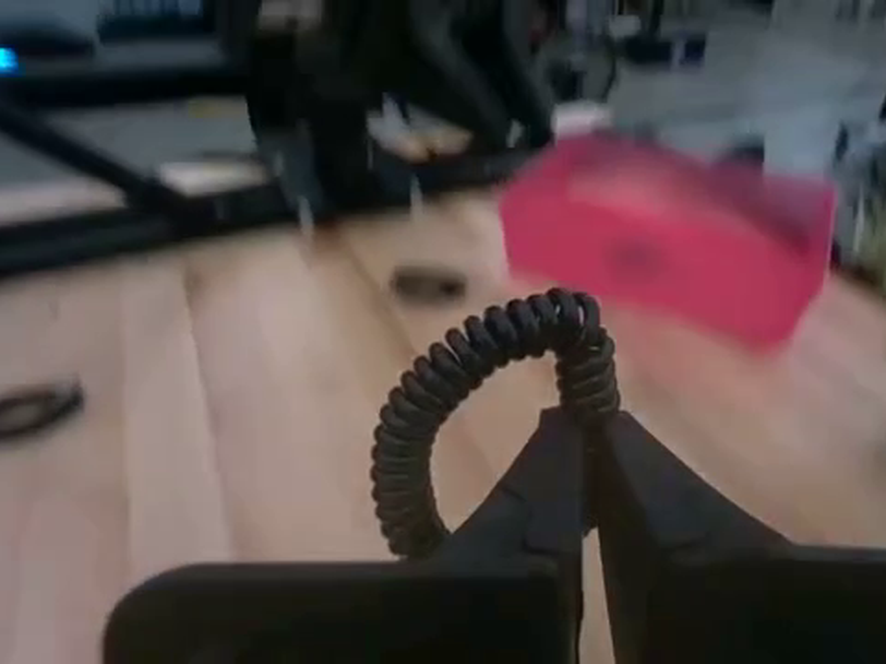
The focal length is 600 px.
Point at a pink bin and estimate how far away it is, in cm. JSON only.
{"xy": [722, 275], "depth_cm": 42.9}
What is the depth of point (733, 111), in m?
3.437
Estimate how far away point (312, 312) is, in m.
0.457
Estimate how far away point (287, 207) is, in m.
0.554
